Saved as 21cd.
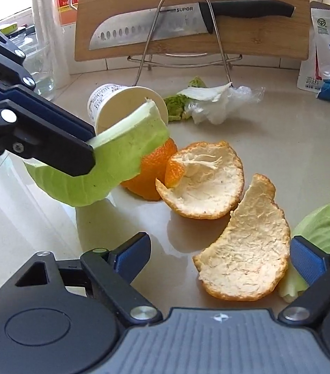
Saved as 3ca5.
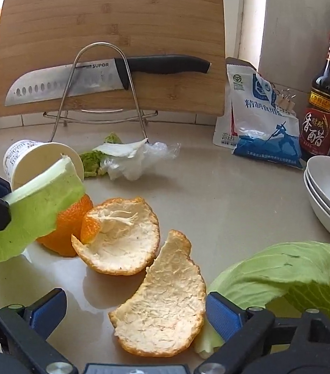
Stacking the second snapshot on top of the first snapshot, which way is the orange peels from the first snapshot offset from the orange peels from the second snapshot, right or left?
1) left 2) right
2) right
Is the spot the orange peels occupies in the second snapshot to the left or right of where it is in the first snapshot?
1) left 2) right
1) left
